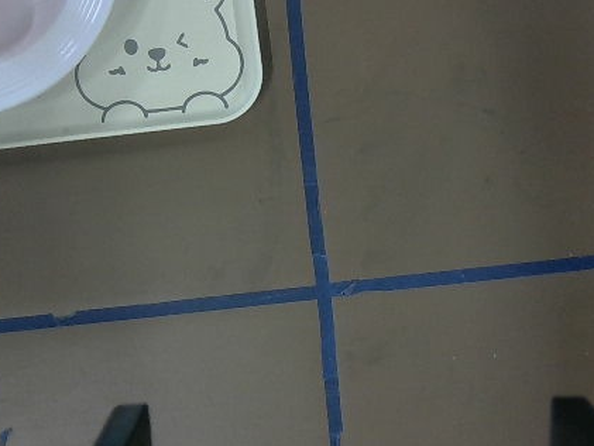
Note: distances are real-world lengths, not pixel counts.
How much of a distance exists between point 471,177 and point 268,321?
177mm

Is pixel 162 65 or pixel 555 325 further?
pixel 555 325

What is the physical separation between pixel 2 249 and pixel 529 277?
37.4 cm

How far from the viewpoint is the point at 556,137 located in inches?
18.26

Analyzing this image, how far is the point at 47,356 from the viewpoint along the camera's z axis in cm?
46.8

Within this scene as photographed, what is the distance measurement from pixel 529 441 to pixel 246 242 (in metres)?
0.252

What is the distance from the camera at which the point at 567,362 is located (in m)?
0.482

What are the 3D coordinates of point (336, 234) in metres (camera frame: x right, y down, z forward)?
(0.028, 0.008, 0.468)

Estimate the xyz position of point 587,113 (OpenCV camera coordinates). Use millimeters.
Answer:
(207, -78, 462)

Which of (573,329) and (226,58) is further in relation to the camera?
(573,329)

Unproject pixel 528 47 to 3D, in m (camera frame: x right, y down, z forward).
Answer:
(0.163, -0.124, 0.456)

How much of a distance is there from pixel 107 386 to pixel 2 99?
21.2cm

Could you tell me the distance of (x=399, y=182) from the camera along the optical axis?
465 millimetres

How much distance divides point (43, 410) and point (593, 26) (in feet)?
1.553

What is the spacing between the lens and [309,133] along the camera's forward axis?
45.9cm

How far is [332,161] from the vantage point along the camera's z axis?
0.462m

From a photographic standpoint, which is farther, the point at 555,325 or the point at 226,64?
the point at 555,325

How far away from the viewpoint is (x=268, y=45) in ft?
1.481

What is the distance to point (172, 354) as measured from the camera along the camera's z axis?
473mm

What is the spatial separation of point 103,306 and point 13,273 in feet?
0.219

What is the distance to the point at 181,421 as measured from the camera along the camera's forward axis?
18.84 inches
